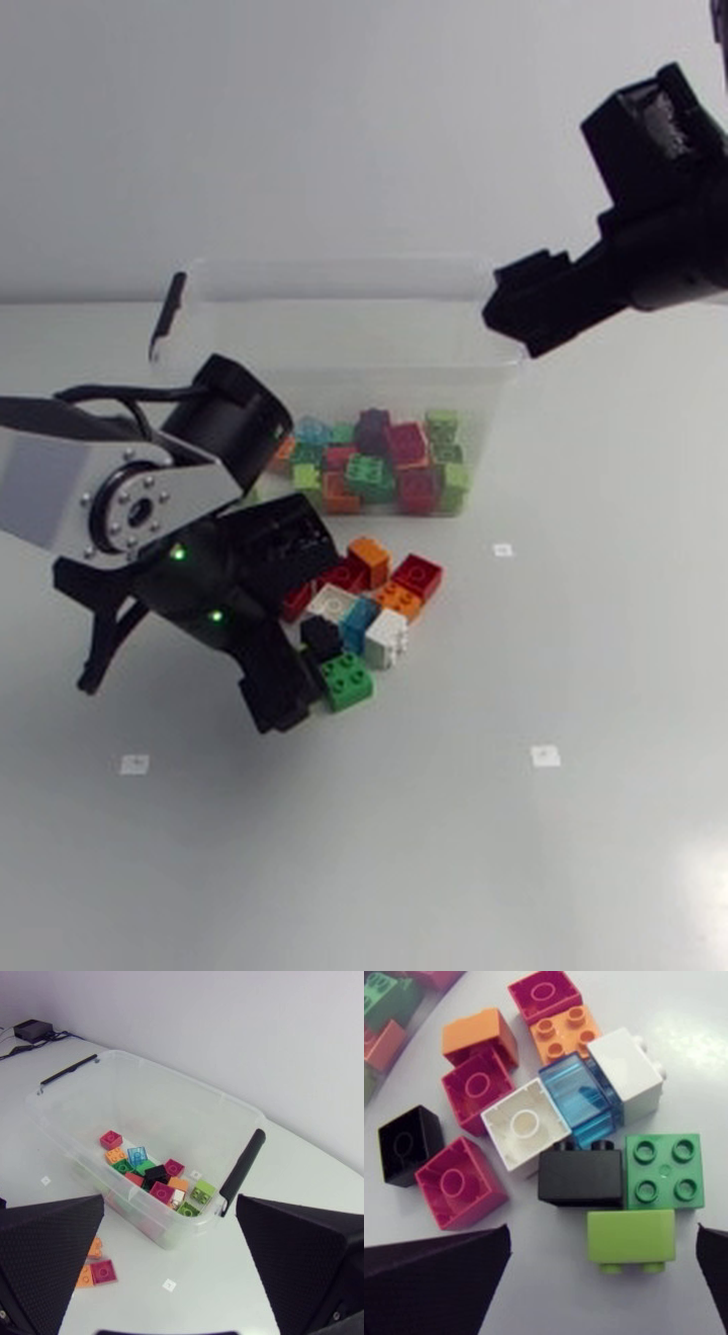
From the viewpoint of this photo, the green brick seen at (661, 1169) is 121 mm away.
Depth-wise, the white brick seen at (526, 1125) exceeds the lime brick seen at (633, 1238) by 32 mm.
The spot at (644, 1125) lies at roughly 147 mm from the camera.
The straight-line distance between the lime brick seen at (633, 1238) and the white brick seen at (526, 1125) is 66 mm.
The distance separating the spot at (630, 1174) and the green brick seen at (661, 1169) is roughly 13 mm.
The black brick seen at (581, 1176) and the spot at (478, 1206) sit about 50 mm from each other.
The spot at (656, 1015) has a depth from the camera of 160 mm.
